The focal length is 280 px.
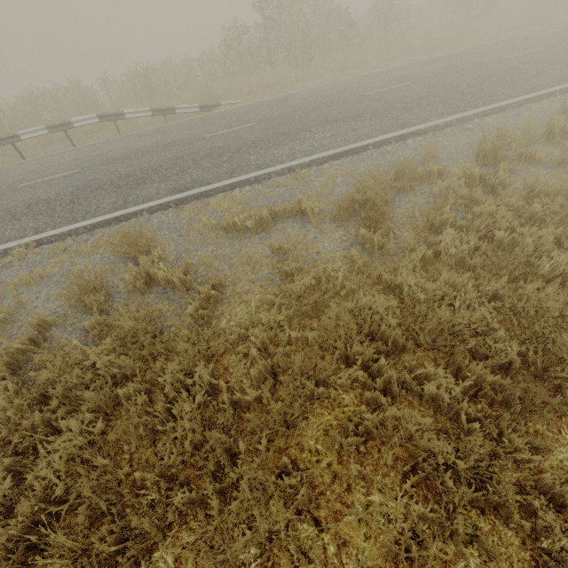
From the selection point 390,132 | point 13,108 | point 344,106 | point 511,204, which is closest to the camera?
point 511,204

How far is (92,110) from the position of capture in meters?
15.4

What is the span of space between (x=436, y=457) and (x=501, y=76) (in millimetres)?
12210

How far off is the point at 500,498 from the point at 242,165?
7.59 metres

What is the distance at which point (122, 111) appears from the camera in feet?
38.2

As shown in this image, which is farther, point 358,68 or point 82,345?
point 358,68

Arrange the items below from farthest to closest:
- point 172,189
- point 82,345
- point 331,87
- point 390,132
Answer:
point 331,87 → point 390,132 → point 172,189 → point 82,345

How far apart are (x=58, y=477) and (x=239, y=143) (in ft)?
27.5

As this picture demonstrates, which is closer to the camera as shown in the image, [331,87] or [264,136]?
[264,136]

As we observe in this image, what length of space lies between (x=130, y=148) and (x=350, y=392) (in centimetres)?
1064

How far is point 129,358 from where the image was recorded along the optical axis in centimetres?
375

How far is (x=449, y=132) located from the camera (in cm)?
741

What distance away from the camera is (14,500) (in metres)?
2.77

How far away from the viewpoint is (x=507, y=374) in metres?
3.13

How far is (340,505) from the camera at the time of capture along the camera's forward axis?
2.56 meters

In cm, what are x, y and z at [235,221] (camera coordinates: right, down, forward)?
(-94, -122, 552)

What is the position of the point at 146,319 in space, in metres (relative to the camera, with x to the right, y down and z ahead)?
(-1.85, 0.49, 3.84)

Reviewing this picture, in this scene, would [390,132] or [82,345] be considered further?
[390,132]

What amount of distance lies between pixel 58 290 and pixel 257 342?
4.06 m

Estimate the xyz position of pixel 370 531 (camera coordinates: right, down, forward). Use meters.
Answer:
(0.73, 2.10, 2.41)

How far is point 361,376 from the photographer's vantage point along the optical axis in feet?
10.2

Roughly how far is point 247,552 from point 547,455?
9.25 feet
